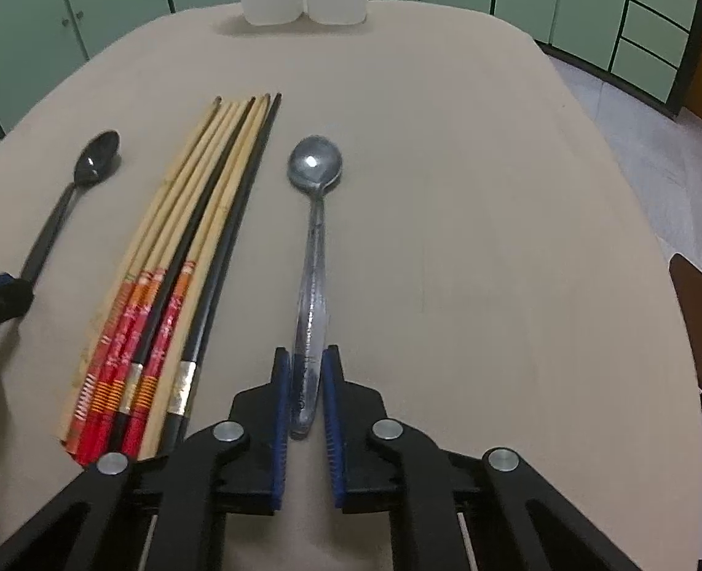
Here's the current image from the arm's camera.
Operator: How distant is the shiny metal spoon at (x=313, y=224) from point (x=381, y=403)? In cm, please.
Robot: The segment joining point (x=381, y=403) and the shiny metal spoon at (x=313, y=224) has a length of 9.2 cm.
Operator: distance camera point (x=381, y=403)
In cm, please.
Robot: The z-distance from the camera to point (x=381, y=403) is 9.7 cm.
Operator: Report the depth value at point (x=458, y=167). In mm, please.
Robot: Point (x=458, y=167) is at a depth of 195 mm.
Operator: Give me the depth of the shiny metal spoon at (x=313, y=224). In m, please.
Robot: The depth of the shiny metal spoon at (x=313, y=224) is 0.164 m.
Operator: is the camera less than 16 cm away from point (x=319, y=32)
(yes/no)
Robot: No.
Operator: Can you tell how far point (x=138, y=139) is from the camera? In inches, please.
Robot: From where the picture was taken, point (x=138, y=139) is about 8.5 in away.
